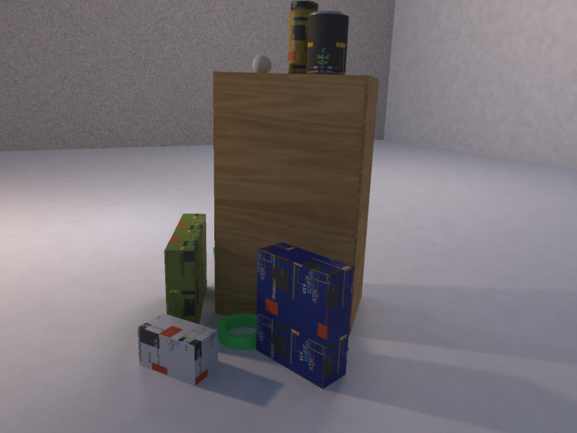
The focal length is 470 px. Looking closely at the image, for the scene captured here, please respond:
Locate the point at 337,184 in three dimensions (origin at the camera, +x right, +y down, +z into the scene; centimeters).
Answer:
(9.3, -6.1, 89.8)

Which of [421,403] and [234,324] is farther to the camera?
[234,324]

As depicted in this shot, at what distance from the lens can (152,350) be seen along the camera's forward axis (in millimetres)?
817

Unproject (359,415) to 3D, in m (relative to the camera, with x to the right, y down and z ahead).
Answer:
(0.110, 0.307, 0.730)

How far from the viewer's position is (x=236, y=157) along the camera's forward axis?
3.079 ft

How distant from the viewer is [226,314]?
3.387 ft

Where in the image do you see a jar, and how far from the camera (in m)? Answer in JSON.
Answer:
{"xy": [299, 35], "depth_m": 0.963}

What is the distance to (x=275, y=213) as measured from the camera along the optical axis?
94.6 centimetres

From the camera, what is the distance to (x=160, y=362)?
814 mm

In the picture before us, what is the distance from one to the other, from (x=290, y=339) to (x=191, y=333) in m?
0.171

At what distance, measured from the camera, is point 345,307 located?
788 mm

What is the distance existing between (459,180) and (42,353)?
244.6 cm

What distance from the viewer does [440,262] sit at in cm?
141.0

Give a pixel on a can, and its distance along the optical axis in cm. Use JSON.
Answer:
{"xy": [327, 42], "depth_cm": 85.7}

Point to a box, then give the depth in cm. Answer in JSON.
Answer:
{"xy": [187, 268], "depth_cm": 88.4}

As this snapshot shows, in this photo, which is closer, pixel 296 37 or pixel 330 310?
pixel 330 310

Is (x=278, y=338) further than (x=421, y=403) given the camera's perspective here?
Yes

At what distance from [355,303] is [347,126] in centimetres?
39.1

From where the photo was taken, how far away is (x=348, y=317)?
2.623 feet

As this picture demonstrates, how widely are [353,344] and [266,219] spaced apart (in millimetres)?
302
